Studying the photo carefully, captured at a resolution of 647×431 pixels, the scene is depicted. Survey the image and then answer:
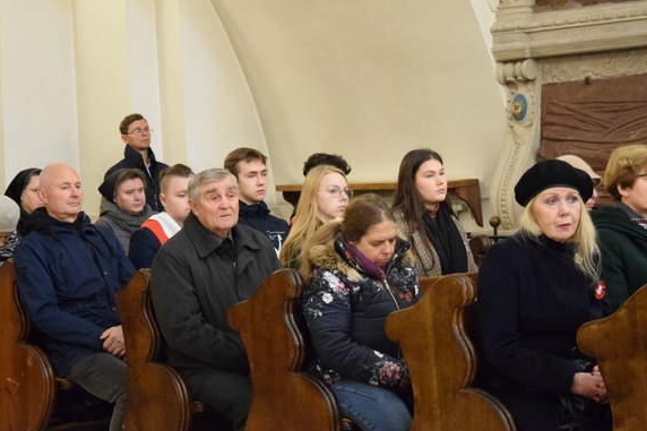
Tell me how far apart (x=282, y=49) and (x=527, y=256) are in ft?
17.5

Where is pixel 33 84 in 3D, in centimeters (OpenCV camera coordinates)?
(-190, -86, 816)

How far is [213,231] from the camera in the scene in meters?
4.21

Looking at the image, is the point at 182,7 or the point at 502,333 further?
the point at 182,7

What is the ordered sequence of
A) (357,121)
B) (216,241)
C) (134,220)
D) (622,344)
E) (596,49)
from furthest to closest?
1. (357,121)
2. (596,49)
3. (134,220)
4. (216,241)
5. (622,344)

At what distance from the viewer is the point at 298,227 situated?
15.8ft

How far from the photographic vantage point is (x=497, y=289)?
3.39 m

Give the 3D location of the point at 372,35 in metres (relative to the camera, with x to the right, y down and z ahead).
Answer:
(0.31, -1.15, 8.00)

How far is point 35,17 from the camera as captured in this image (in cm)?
818

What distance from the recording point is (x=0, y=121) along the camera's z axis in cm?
793

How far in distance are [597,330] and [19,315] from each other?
2174 millimetres

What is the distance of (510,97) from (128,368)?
13.0ft

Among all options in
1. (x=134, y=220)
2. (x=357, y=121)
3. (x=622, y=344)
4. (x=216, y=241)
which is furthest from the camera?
(x=357, y=121)

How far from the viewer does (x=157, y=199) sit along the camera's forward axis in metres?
7.49

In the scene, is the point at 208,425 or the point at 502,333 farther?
the point at 208,425

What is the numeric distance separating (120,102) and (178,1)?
2.65 ft

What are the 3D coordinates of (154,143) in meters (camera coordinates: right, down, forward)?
(-1.14, -0.49, 8.40)

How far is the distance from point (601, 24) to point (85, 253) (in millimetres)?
3655

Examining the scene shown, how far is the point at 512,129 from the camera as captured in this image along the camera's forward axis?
7.52 meters

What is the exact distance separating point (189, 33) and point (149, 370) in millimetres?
4742

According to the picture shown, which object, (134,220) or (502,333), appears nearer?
(502,333)

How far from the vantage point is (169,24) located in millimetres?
8473

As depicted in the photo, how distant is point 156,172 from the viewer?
7.72m
